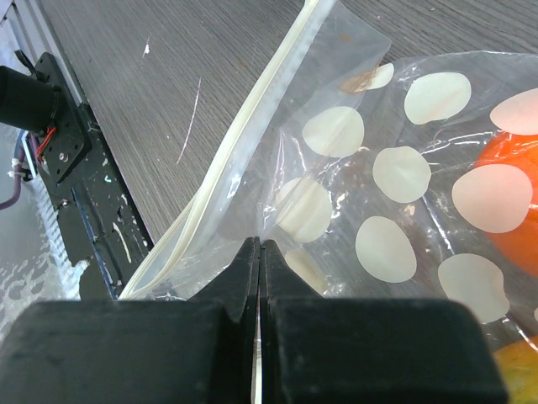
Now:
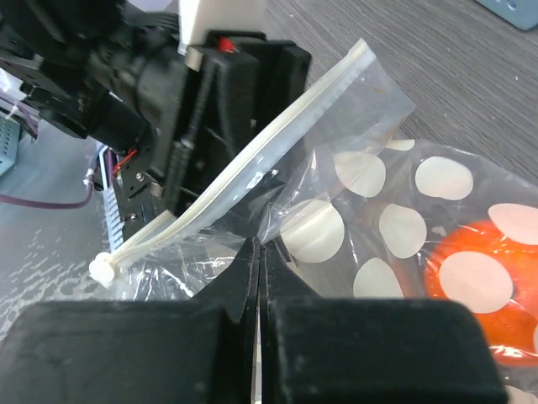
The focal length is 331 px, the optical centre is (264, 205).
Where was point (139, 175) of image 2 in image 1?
[62, 155]
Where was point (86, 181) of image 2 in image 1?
[11, 173]
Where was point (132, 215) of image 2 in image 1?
[63, 202]
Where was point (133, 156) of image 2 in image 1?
[53, 135]
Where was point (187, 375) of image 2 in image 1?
on the gripper
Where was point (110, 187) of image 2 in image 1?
[38, 174]
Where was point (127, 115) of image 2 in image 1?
[32, 89]
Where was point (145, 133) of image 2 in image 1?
[60, 106]
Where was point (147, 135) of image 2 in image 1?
[64, 108]
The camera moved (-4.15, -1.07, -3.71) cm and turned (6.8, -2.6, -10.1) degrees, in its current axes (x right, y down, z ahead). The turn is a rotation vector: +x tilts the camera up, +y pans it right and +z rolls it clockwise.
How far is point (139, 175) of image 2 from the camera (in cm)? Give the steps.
Match in image 1: (62, 155)
Lens distortion: small
Corrected for the turn = (62, 155) rotated by (-6.8, 2.6, 10.1) degrees = (93, 163)
Shift in x = 93 - 139 = -46 px
Pixels from centre = 93 - 264 = -171 px
Depth = (focal length * move right - pixels from centre * move ahead) / shift = (331 * (-4.15) - (-171) * (-3.71)) / (-46) = (-1373.65 - 634.41) / (-46) = -2008.06 / (-46) = 43.7 cm
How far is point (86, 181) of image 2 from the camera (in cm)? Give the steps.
Match in image 1: (11, 173)
Lens distortion: small
Corrected for the turn = (11, 173) rotated by (-6.8, 2.6, 10.1) degrees = (42, 172)
Shift in x = 42 - 86 = -44 px
Pixels from centre = 42 - 264 = -222 px
Depth = (focal length * move right - pixels from centre * move ahead) / shift = (331 * (-4.15) - (-222) * (-3.71)) / (-44) = (-1373.65 - 823.62) / (-44) = -2197.27 / (-44) = 49.9 cm
